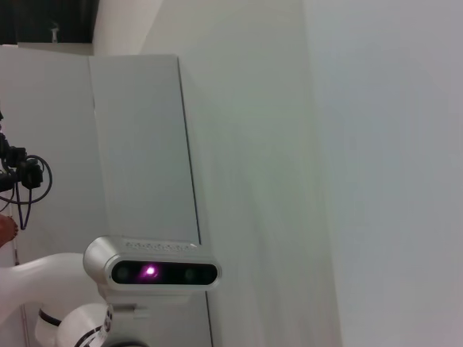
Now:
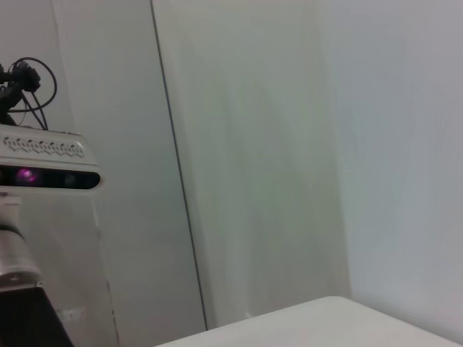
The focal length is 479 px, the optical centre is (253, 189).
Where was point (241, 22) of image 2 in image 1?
[259, 113]
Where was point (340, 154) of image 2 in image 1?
[337, 256]
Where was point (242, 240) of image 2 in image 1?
[254, 313]
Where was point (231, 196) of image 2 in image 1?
[245, 268]
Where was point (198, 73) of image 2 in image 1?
[219, 151]
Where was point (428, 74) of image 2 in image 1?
[408, 202]
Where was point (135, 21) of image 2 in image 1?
[165, 99]
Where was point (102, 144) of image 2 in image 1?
[128, 210]
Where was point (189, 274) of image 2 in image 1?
[203, 339]
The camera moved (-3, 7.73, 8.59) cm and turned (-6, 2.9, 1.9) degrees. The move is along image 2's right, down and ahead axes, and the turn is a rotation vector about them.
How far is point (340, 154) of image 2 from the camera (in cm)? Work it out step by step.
Same point in image 1: (337, 256)
Lens distortion: small
With the camera's turn undone = (337, 256) rotated by (6, -2.9, -1.9) degrees = (313, 203)
Parallax in y = 203 - 154 = 49 px
Pixels from centre = 203 - 189 = 14 px
Depth = (focal length · move down - pixels from centre · move ahead) / parallax = (479 · 7.73 - 14 · 8.59) / 49 = (3702.67 - 120.26) / 49 = 3582.41 / 49 = 73.1 cm
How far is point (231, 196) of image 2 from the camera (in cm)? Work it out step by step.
Same point in image 1: (245, 268)
Lens distortion: small
With the camera's turn undone = (245, 268) rotated by (6, -2.9, -1.9) degrees = (223, 218)
Parallax in y = 218 - 196 = 22 px
Pixels from centre = 218 - 189 = 29 px
Depth = (focal length · move down - pixels from centre · move ahead) / parallax = (479 · 7.73 - 29 · 8.59) / 22 = (3702.67 - 249.11) / 22 = 3453.56 / 22 = 157.0 cm
